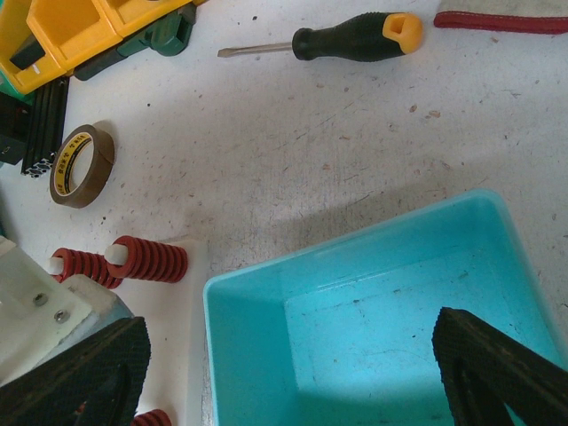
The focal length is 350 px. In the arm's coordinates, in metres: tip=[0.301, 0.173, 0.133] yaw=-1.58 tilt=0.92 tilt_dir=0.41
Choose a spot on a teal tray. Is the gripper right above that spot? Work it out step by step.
Teal tray: at (382, 319)
Spot straight below the gripper: (390, 332)
Offset right in the image ≈ -0.004 m
Offset up in the image ≈ 0.007 m
Image right, in the arm's axes = (cos(yaw), sin(yaw)) = (cos(-1.58), sin(-1.58)) = (-0.009, -1.000)
Image up, in the arm's axes = (-sin(yaw), cos(yaw)) = (1.000, -0.009)
Move = offset right × image right + offset up × image up = -0.004 × (-0.009, -1.000) + 0.007 × (1.000, -0.009) = (0.007, 0.004) m
Target = tip + move = (0.301, 0.173) + (0.007, 0.004) = (0.308, 0.177) m
Distance to move = √(0.007² + 0.004²) = 0.008 m
Lined up (within 0.02 m)? 0.008 < 0.02, so yes
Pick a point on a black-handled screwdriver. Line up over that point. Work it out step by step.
Black-handled screwdriver: at (355, 35)
Spot straight below the gripper: (390, 332)
Offset right in the image ≈ 0.003 m
Offset up in the image ≈ 0.191 m
Image right, in the arm's axes = (cos(yaw), sin(yaw)) = (cos(-1.58), sin(-1.58)) = (-0.009, -1.000)
Image up, in the arm's axes = (-sin(yaw), cos(yaw)) = (1.000, -0.009)
Move = offset right × image right + offset up × image up = 0.003 × (-0.009, -1.000) + 0.191 × (1.000, -0.009) = (0.191, -0.005) m
Target = tip + move = (0.301, 0.173) + (0.191, -0.005) = (0.492, 0.168) m
Distance to move = √(0.191² + (-0.005)²) = 0.191 m
Lined up before the move (within 0.02 m)? 0.191 ≥ 0.02, so no
